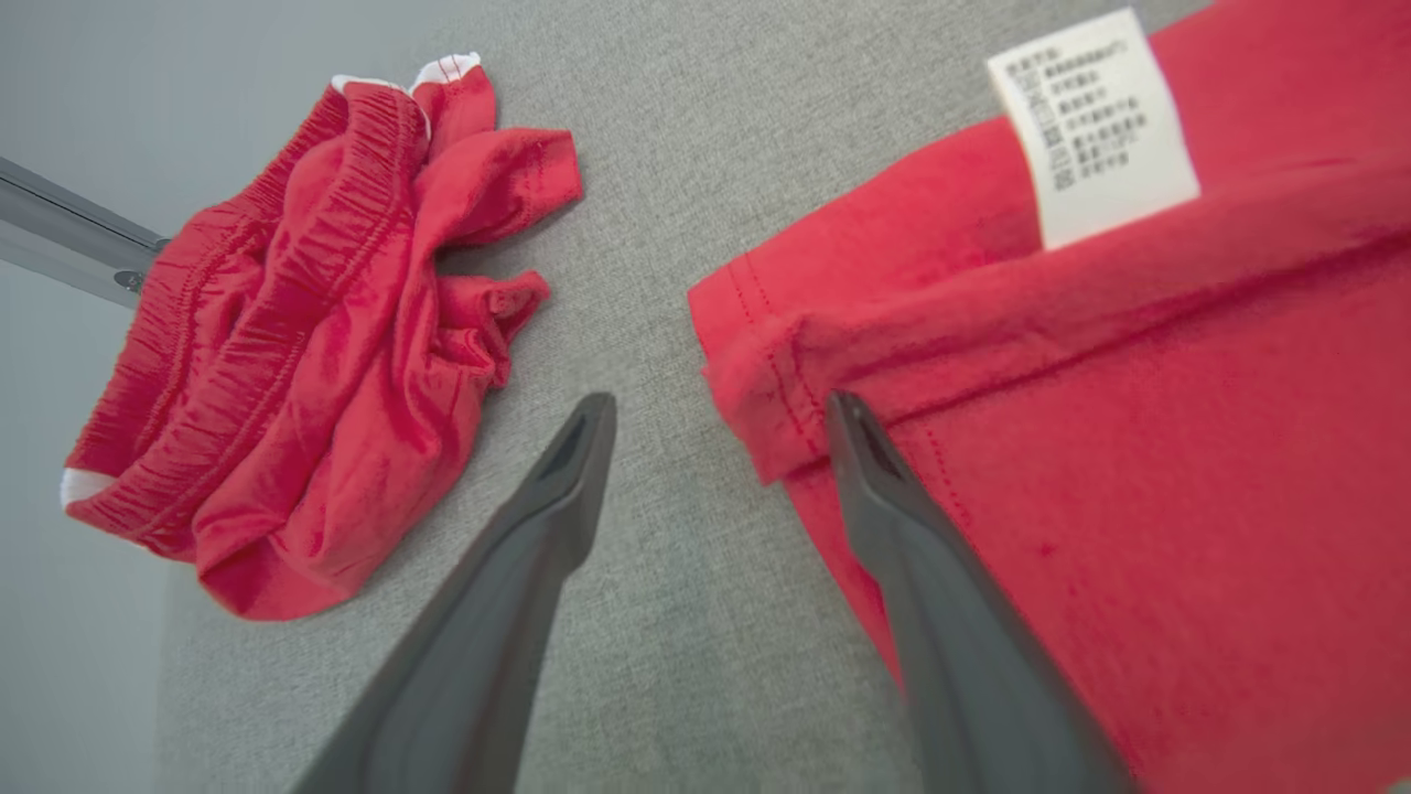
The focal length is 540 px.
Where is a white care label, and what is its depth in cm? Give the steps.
Pixel: (1080, 84)
Edges: (1024, 150), (1173, 100)
Apparent size = sqrt((1173 - 1024)**2 + (150 - 100)**2) = 157 px
Physical size ~ 2.5 cm
Depth = focal length * physical size / apparent size = 540 * 2.5 / 157 = 8.6 cm
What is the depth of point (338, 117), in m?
0.194
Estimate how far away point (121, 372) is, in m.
0.165
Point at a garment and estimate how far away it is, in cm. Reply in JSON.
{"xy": [277, 439], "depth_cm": 14.3}
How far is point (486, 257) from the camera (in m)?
0.192
